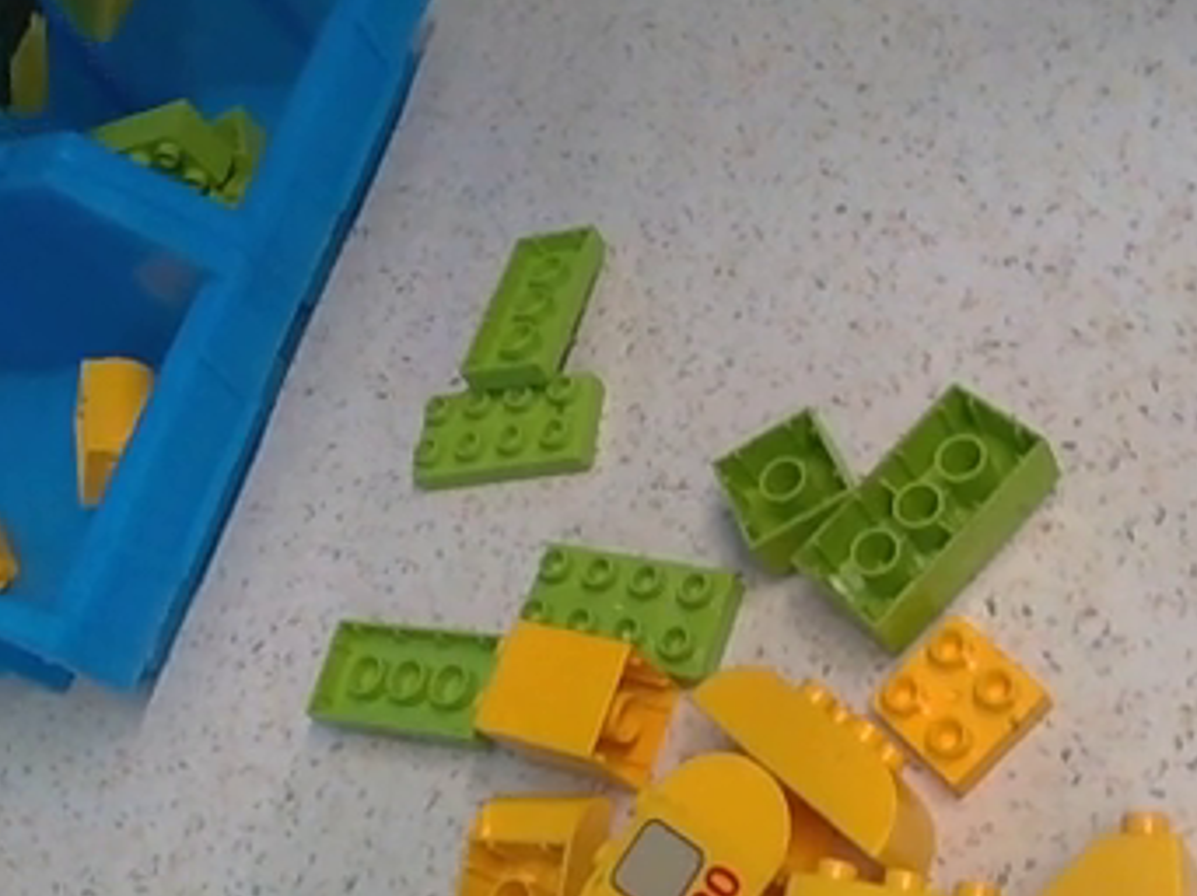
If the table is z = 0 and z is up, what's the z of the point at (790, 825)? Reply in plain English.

Relative to the table, the height of the point at (790, 825) is 1.2 inches.

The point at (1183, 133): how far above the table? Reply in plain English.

Measured up from the table, the point at (1183, 133) is at 0.0 inches.

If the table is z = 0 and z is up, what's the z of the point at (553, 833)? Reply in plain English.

Measured up from the table, the point at (553, 833) is at 0.8 inches.

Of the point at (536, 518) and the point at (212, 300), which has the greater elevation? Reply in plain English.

Of the point at (536, 518) and the point at (212, 300), the point at (212, 300) is higher.

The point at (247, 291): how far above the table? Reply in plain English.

Measured up from the table, the point at (247, 291) is at 1.8 inches.

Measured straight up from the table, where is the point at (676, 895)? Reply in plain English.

Relative to the table, the height of the point at (676, 895) is 1.3 inches.

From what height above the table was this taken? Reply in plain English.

The lens's height over the table is 12.6 inches.

